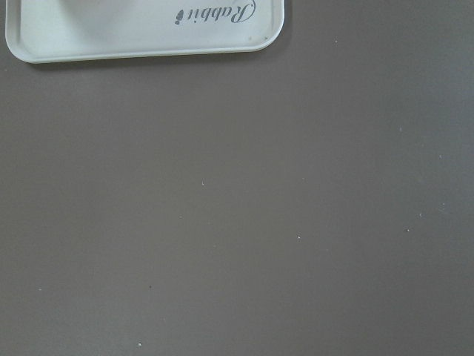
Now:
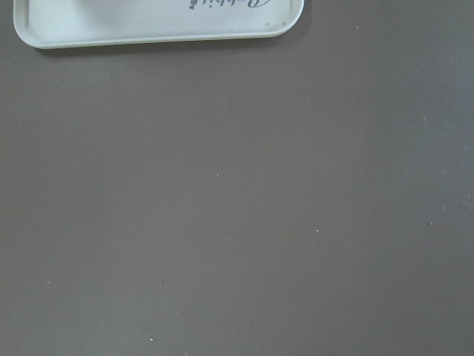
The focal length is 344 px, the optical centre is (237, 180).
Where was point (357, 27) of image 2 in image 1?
[336, 41]
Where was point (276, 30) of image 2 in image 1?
[258, 45]
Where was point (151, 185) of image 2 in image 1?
[139, 194]
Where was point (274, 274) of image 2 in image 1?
[258, 279]
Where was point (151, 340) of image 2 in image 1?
[139, 345]
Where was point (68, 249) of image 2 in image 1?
[59, 257]
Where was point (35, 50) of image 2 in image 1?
[26, 64]
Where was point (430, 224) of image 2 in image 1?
[407, 230]
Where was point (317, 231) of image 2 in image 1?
[299, 237]
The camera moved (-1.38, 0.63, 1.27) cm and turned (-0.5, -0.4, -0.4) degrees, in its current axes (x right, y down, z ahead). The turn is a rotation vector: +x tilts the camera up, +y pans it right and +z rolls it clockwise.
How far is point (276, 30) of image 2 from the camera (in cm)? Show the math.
Same point in image 1: (258, 45)
Lens distortion: small
With the camera's turn undone = (258, 45) rotated by (0.5, 0.4, 0.4) degrees = (261, 42)
Shift in x = 261 - 276 = -15 px
Pixels from centre = 261 - 237 = 24 px
Depth = (focal length · move right - pixels from centre · move ahead) / shift = (344 · (-1.38) - 24 · 1.27) / (-15) = (-474.72 - 30.48) / (-15) = -505.2 / (-15) = 33.7 cm
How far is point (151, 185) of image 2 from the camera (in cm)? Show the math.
Same point in image 1: (139, 194)
Lens distortion: small
With the camera's turn undone = (139, 194) rotated by (0.5, 0.4, 0.4) degrees = (142, 190)
Shift in x = 142 - 151 = -9 px, too small to triangulate
Depth ≈ 35.7 cm
